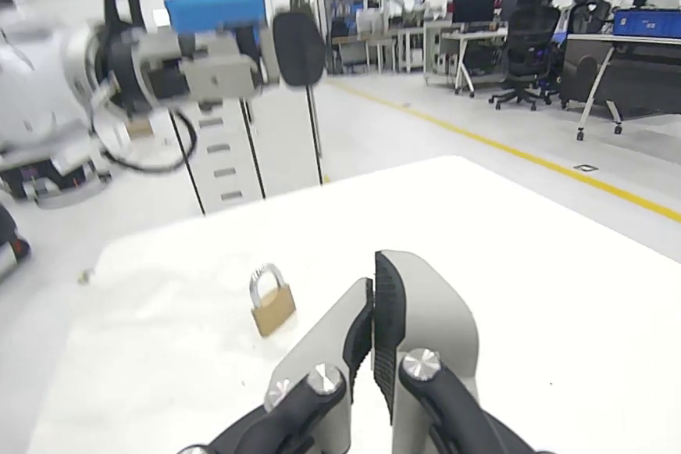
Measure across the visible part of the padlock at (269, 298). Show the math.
Real size ≈ 3.9 cm
Edge pixels: (253, 305), (290, 290)
Size in pixels = √((290 − 253)² + (305 − 290)²) = 40 px
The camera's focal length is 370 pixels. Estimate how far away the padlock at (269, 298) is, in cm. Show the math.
Distance from the camera = focal length × real size / size in pixels = 370 × 3.9 / 40 = 36.1 cm
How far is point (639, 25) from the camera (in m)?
2.406
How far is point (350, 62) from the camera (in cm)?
593.8
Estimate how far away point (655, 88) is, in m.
2.518
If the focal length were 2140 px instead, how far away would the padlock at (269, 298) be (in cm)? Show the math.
Distance from the camera = focal length × real size / size in pixels = 2140 × 3.9 / 40 = 208.7 cm
